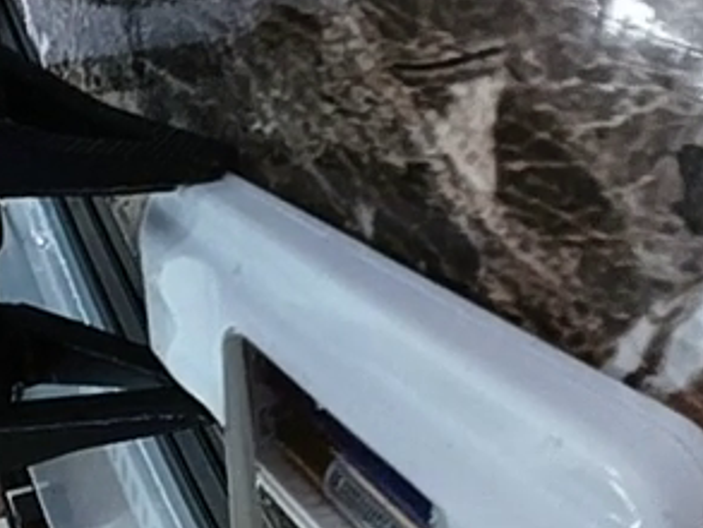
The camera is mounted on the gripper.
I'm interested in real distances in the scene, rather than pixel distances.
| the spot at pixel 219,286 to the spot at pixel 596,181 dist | 6.7 centimeters |
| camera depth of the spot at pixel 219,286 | 13.1 centimeters |
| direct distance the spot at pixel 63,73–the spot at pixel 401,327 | 21.5 centimeters |
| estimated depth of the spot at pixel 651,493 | 6.8 centimeters |
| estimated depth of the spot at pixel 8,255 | 44.2 centimeters |
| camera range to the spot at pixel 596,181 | 8.4 centimeters |
